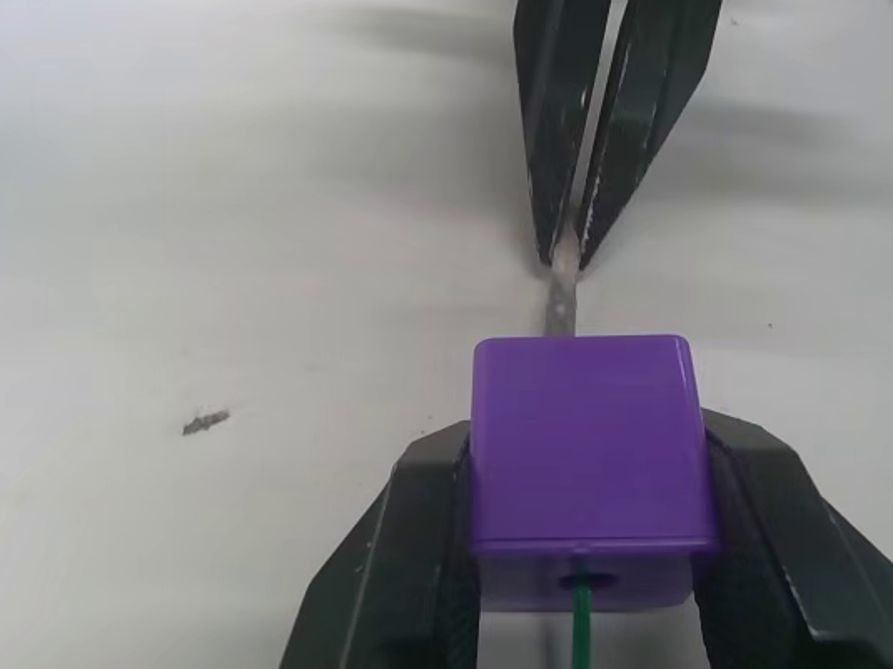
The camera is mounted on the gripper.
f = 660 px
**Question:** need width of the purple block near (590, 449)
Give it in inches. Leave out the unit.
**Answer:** 1.1

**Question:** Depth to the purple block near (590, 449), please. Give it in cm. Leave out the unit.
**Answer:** 7.9

